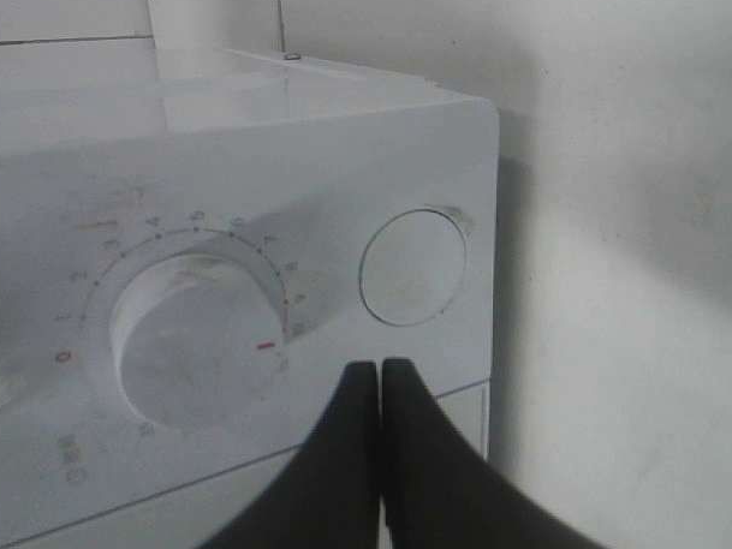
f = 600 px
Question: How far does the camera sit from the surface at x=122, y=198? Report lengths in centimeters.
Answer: Maybe 12.9cm.

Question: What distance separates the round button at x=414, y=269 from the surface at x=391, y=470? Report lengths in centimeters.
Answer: It comes to 8.2cm.

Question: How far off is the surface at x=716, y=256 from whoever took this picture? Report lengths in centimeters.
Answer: I'd say 13.0cm.

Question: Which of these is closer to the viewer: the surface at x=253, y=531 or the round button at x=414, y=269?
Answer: Going with the surface at x=253, y=531.

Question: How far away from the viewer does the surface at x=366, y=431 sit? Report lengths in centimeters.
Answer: Close to 9.0cm.

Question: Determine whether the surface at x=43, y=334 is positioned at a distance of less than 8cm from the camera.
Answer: No.

